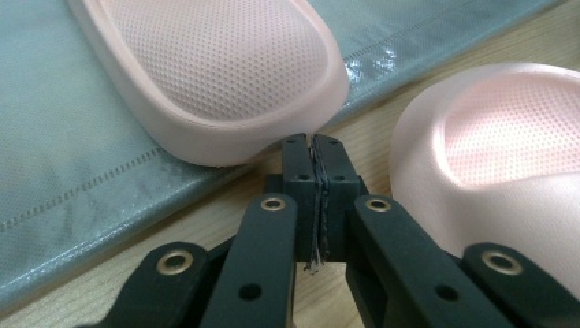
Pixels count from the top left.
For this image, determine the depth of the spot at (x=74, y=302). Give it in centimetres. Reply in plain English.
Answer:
It's roughly 10.3cm from the lens.
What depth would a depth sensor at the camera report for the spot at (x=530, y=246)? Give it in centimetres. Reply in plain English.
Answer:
Roughly 7.2cm.
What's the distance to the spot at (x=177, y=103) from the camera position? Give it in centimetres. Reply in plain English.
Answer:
Its depth is about 10.1cm.
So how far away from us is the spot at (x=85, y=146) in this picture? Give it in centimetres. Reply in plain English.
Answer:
Depth: 12.6cm.
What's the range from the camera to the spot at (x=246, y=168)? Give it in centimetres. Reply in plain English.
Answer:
It's about 12.6cm away.
